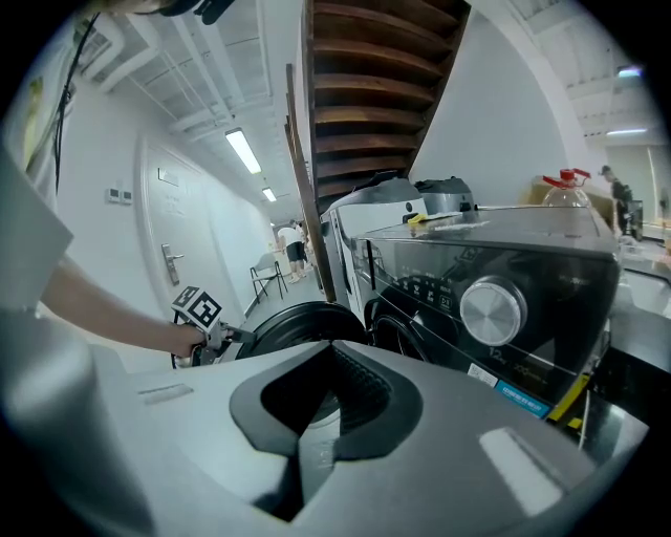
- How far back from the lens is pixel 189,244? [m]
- Close to 1.326 metres.
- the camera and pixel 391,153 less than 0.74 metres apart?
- No.
